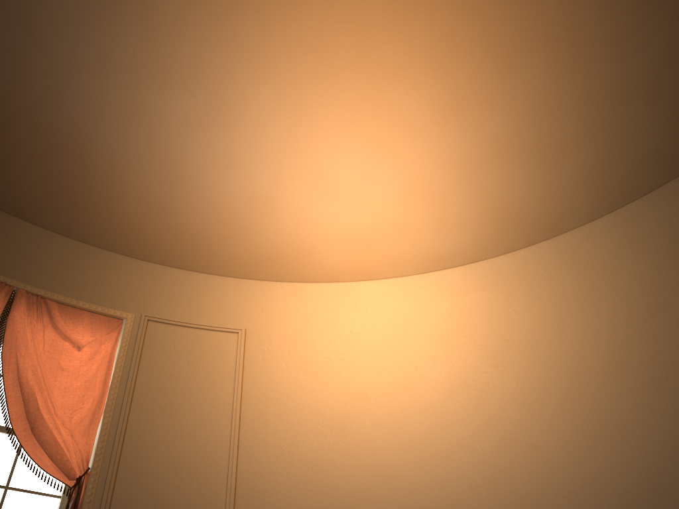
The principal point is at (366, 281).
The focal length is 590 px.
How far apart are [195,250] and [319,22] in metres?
1.90

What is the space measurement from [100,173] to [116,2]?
1.12 meters

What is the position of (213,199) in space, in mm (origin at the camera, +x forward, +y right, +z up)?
(3903, -1014, 548)

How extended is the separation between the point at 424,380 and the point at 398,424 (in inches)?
14.8

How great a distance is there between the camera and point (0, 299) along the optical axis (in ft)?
11.4

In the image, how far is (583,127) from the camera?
3.73 meters

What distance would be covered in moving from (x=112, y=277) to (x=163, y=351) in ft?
2.19

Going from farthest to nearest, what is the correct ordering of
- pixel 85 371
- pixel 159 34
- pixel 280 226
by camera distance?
1. pixel 280 226
2. pixel 85 371
3. pixel 159 34

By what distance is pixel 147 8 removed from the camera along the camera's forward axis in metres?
2.96

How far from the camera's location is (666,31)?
329cm

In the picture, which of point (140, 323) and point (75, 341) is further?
point (140, 323)

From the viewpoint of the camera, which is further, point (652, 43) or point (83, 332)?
point (83, 332)

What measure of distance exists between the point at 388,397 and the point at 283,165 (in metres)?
1.68

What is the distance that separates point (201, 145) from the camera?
359 centimetres

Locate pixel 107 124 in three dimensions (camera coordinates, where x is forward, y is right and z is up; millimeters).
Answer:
(3428, -1513, 914)

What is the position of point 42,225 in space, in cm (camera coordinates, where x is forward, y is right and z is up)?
(395, -218, 38)

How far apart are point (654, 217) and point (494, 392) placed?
1.66 m

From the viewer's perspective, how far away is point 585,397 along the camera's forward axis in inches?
143

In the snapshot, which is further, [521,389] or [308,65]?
[521,389]

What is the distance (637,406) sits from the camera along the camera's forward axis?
3468 millimetres

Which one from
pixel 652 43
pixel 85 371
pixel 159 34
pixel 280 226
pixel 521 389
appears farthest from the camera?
pixel 280 226

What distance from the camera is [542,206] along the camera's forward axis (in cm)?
421

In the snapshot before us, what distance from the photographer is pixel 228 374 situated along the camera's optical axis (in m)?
3.92
